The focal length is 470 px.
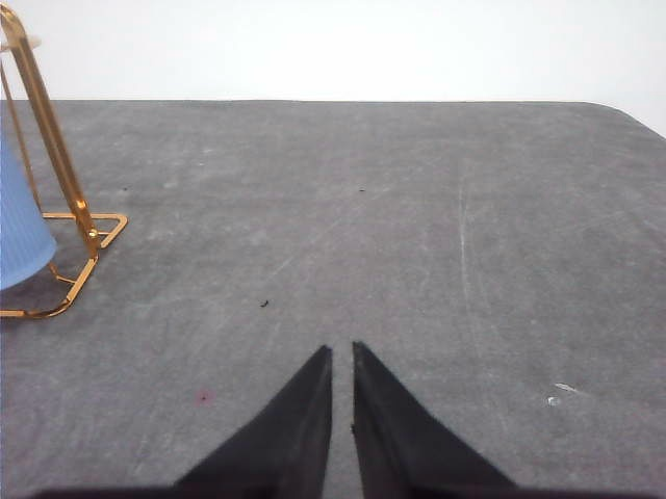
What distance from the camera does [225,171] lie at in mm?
480

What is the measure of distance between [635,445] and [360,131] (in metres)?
0.44

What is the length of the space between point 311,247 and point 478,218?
148 mm

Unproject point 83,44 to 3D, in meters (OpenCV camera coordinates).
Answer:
(-0.349, -0.276, 0.638)

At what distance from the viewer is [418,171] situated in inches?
19.05

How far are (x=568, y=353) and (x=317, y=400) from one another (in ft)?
0.76

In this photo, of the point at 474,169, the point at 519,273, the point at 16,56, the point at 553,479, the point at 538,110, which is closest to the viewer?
the point at 553,479

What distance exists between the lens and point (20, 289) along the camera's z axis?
0.32m

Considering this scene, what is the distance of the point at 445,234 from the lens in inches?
15.09

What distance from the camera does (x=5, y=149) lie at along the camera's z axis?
0.26 m

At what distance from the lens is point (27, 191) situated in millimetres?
273

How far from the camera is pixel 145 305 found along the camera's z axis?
1.012 feet

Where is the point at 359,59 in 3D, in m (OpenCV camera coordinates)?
(0.024, -0.259, 0.648)

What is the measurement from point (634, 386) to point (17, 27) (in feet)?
1.29

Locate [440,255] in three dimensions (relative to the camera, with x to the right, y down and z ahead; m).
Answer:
(0.075, 0.005, 0.359)

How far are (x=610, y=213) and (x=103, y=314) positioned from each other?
0.41 m

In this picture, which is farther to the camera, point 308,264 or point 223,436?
point 308,264

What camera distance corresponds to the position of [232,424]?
23.5cm

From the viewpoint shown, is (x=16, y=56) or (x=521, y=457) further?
(x=16, y=56)

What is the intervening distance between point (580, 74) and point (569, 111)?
0.191 ft

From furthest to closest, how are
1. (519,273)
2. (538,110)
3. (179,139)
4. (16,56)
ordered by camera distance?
(538,110)
(179,139)
(519,273)
(16,56)

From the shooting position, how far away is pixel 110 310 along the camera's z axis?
304 millimetres

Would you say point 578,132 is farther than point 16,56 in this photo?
Yes
